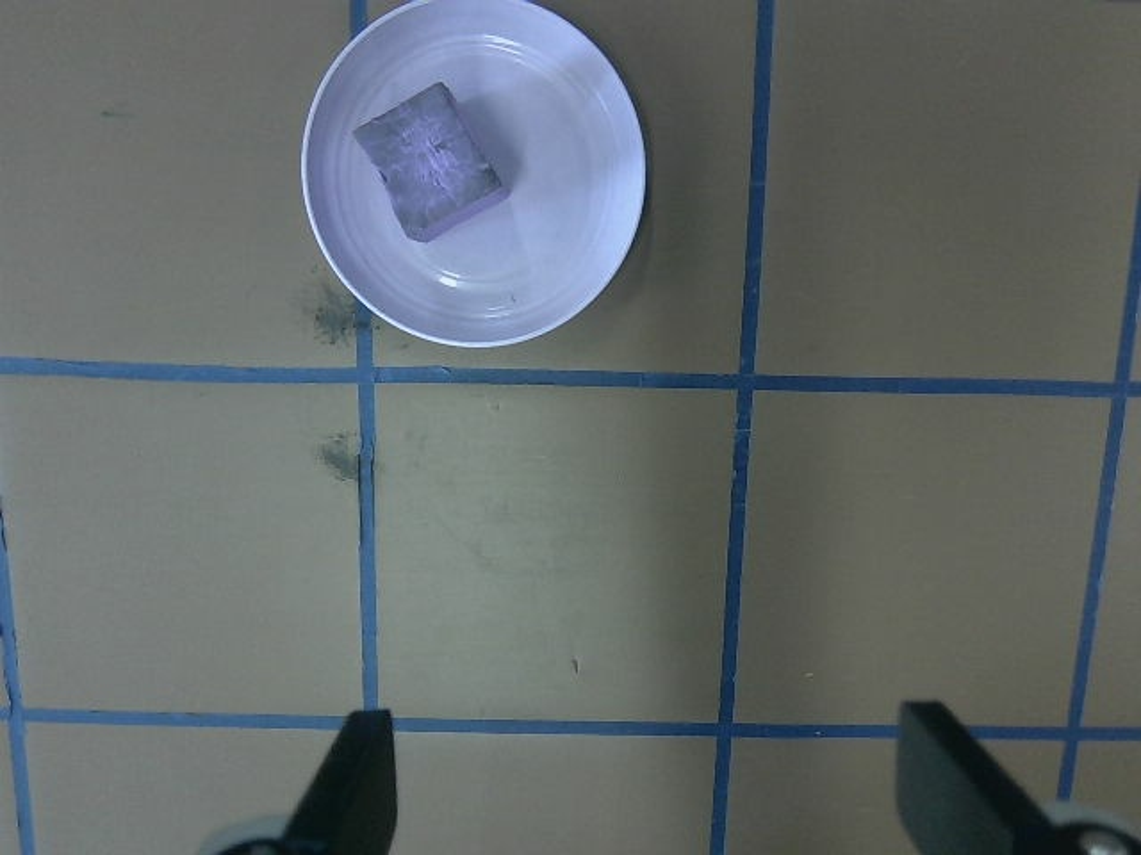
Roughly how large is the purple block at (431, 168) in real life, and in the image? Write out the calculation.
Actual span ≈ 6.7 cm
Endpoints: (396, 107), (461, 220)
Span in pixels = √((461 − 396)² + (220 − 107)²) = 130 px
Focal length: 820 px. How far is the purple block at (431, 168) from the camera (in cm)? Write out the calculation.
Depth = focal length × actual span / span in pixels = 820 × 6.7 / 130 = 42.3 cm
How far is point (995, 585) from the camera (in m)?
0.547
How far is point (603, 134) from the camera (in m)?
0.491
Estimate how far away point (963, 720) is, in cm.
56.3
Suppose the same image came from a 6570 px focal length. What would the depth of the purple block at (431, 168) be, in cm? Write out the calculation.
Depth = focal length × actual span / span in pixels = 6570 × 6.7 / 130 = 338.6 cm
